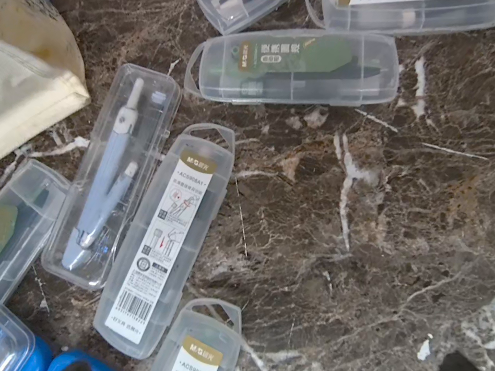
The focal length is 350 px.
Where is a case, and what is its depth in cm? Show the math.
Pixel: (139, 301)
Edge pixels: (132, 222), (199, 251)
Apparent size = sqrt((199 - 132)^2 + (251 - 222)^2) = 73 px
Actual size ≈ 4.5 cm
Depth = focal length * actual size / apparent size = 350 * 4.5 / 73 = 21.6 cm
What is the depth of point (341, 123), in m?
0.23
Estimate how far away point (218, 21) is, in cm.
24.1
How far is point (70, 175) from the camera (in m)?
0.25
